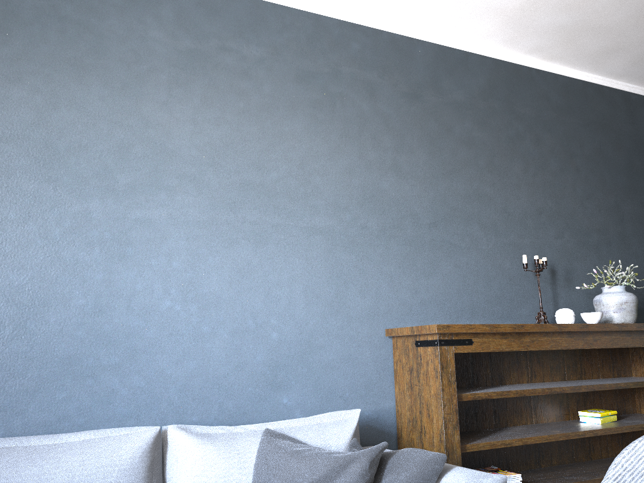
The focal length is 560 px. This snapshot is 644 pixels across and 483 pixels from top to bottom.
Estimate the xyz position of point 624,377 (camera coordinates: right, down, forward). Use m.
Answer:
(1.97, 0.82, 3.62)

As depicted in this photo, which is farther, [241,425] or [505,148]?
[505,148]

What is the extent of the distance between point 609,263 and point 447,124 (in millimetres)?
1524

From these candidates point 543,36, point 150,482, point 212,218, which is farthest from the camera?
point 543,36

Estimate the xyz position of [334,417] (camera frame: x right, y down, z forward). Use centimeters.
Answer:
(6, 75, 250)

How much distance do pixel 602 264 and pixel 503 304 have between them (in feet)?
3.11

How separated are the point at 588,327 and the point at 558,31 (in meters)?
1.86

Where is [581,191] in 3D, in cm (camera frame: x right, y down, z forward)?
(178, -40, 383)

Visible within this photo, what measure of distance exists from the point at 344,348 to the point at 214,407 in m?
0.72

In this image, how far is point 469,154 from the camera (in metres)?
3.46

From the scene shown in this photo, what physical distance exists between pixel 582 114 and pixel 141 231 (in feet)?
10.4

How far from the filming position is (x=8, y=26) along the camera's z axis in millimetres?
2455

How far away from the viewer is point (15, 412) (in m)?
2.21

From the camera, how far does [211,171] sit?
2.73m

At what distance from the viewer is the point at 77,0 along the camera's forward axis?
2604mm

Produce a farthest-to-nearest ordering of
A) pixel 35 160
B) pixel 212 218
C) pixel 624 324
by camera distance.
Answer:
pixel 624 324
pixel 212 218
pixel 35 160

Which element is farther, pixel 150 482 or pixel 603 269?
pixel 603 269

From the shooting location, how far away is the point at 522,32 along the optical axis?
350 centimetres

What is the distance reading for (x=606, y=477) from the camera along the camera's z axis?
1.72 metres

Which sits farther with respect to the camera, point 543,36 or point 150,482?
point 543,36

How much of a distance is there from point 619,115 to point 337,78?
2.35 meters

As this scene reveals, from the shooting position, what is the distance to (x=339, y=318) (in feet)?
9.47

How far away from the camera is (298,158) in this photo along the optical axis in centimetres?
295
